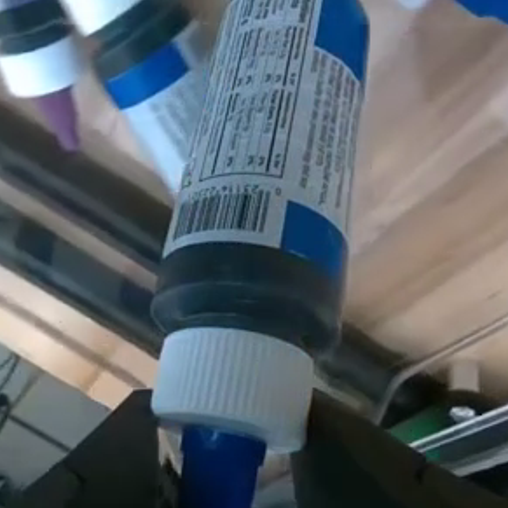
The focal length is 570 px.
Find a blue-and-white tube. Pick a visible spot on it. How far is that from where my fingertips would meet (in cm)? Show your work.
Where the fingertips would meet: at (230, 415), depth ≈ 11.0 cm
Blue-and-white tube: at (266, 163), depth ≈ 9.7 cm
Ahead = object depth - fingertip depth = 9.7 - 11.0 = -1.3 cm
Right of the fingertips ≈ 0.5 cm
Down from the fingertips ≈ -4.5 cm
Total distance = sqrt(ahead^2 + right^2 + down^2) = sqrt((-1.3)^2 + 0.5^2 + (-4.5)^2) = 4.7 cm
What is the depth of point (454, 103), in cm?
18.1
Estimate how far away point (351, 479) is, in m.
0.074
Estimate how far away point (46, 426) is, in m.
2.292
